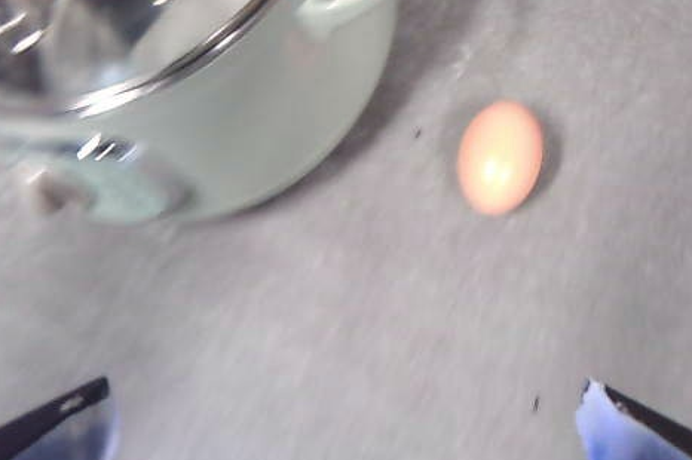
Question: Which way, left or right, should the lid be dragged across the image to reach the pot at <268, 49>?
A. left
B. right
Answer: B. right

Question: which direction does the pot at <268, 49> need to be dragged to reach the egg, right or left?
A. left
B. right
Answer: B. right

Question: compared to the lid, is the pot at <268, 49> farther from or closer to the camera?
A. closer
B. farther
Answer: A. closer

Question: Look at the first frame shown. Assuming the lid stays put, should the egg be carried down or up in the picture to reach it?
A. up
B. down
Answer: A. up

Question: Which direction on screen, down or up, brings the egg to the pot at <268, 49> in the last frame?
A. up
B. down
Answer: A. up

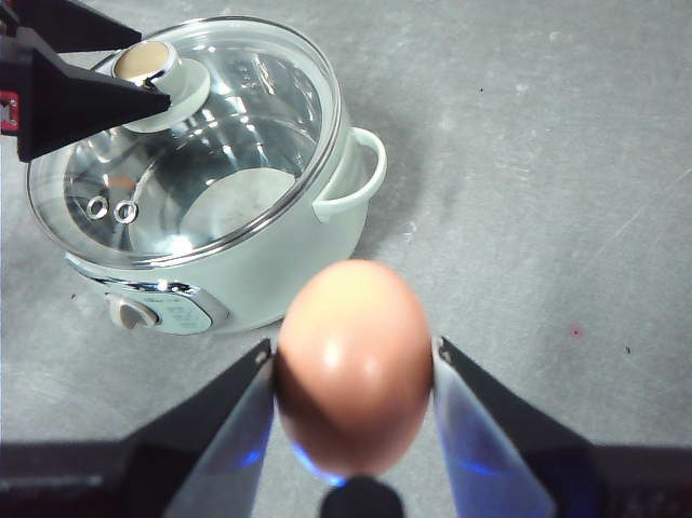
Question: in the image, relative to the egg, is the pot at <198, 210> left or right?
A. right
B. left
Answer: B. left

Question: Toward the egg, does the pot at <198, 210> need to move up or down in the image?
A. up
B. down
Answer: B. down

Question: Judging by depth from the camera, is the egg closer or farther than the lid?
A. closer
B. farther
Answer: A. closer

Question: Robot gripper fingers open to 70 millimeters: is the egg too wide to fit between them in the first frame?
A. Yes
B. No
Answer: B. No

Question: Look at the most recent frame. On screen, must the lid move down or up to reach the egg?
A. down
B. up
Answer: A. down

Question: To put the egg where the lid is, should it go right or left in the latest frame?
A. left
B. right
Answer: A. left

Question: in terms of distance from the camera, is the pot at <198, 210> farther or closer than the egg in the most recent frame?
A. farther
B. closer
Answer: A. farther

